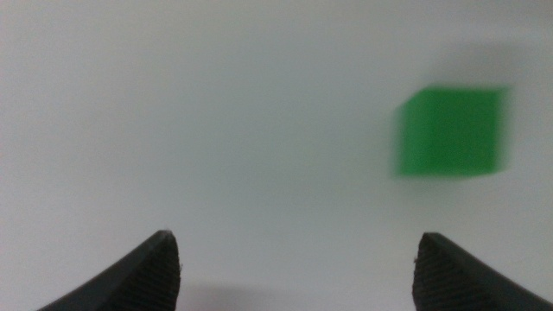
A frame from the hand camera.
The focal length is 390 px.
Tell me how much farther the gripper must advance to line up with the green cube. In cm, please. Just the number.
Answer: 11.7
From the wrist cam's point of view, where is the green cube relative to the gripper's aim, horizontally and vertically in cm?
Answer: 9.3 right; 1.0 up
